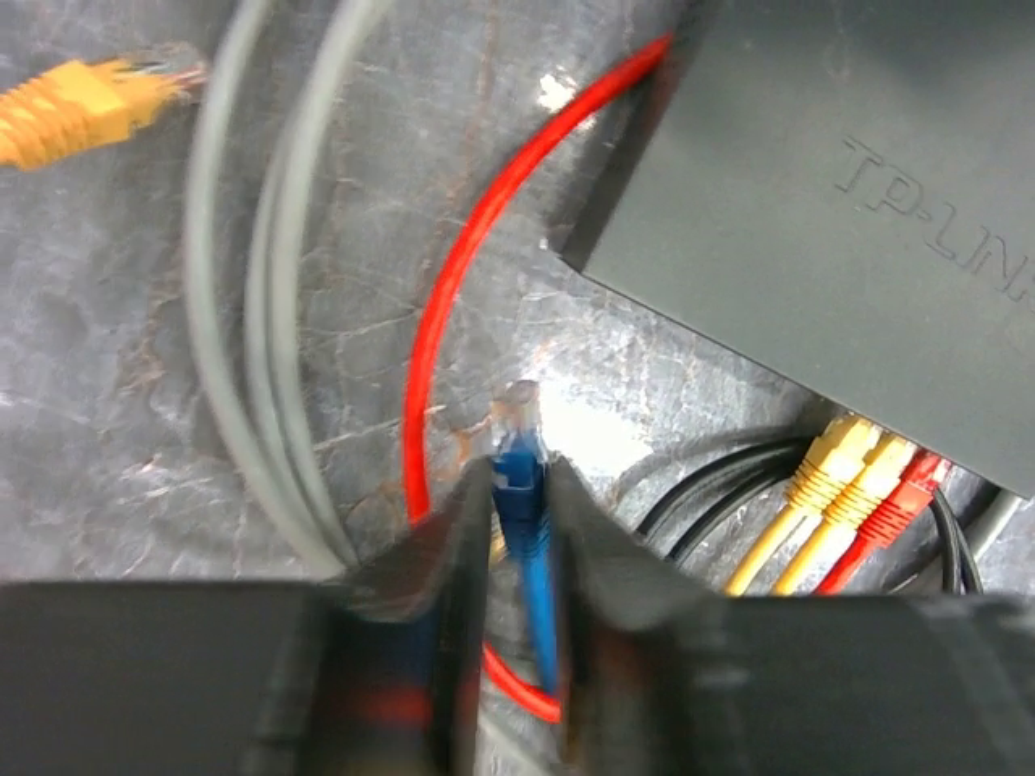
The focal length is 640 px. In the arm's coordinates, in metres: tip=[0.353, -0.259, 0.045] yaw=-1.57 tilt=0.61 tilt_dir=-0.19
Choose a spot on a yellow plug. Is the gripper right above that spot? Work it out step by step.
Yellow plug: pixel (81, 105)
Going straight down, the gripper lands at: (519, 470)
Gap right in the picture ~ -0.086 m
Gap up in the picture ~ 0.079 m
Picture right, in the arm's axes = (cos(yaw), sin(yaw)) = (cos(-1.57), sin(-1.57)) = (0.001, -1.000)
Picture up, in the arm's axes = (-sin(yaw), cos(yaw)) = (1.000, 0.001)
Move = gap right * picture right + gap up * picture up = -0.086 * (0.001, -1.000) + 0.079 * (1.000, 0.001) = (0.079, 0.086) m
New position = tip + move = (0.353, -0.259) + (0.079, 0.086) = (0.432, -0.173) m
Distance to move = sqrt(0.079**2 + 0.086**2) = 0.117 m
Lined up (within 0.02 m)? 0.117 >= 0.02, so no
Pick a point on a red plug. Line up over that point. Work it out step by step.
Red plug: pixel (925, 472)
Going straight down, the gripper lands at: (519, 470)
Gap right in the picture ~ 0.127 m
Gap up in the picture ~ -0.018 m
Picture right, in the arm's axes = (cos(yaw), sin(yaw)) = (cos(-1.57), sin(-1.57)) = (0.001, -1.000)
Picture up, in the arm's axes = (-sin(yaw), cos(yaw)) = (1.000, 0.001)
Move = gap right * picture right + gap up * picture up = 0.127 * (0.001, -1.000) + (-0.018) * (1.000, 0.001) = (-0.018, -0.127) m
New position = tip + move = (0.353, -0.259) + (-0.018, -0.127) = (0.335, -0.386) m
Distance to move = sqrt((-0.018)**2 + (-0.127)**2) = 0.128 m
Lined up before moving (within 0.02 m)? 0.128 >= 0.02, so no
